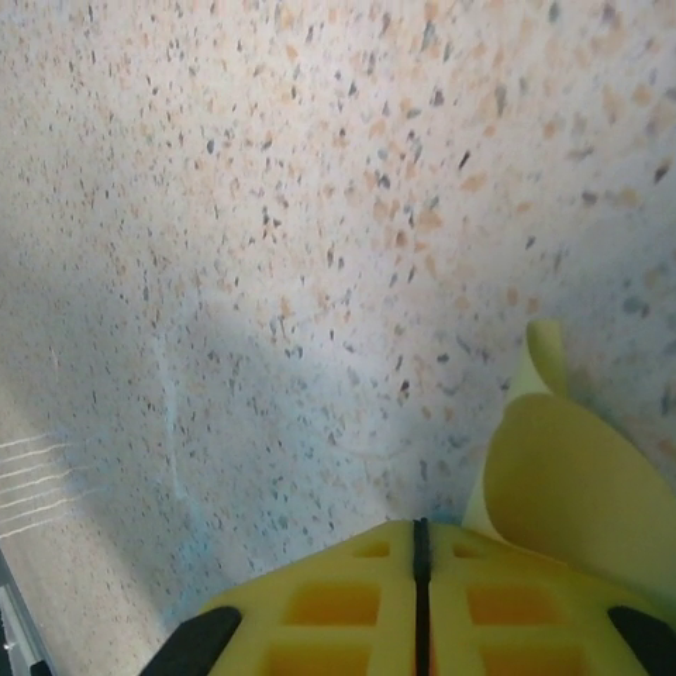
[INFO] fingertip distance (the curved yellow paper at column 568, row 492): 3.2 centimetres
